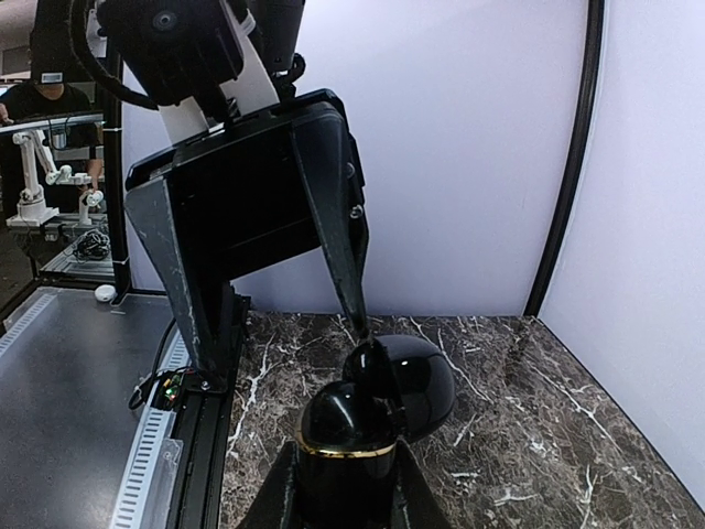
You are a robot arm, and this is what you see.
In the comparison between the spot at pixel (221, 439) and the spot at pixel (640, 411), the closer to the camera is the spot at pixel (221, 439).
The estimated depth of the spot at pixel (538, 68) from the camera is 690 mm.
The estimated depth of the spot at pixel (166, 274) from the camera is 115 mm.
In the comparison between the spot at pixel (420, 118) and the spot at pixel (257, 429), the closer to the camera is the spot at pixel (257, 429).
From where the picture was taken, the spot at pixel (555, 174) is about 804 mm away.
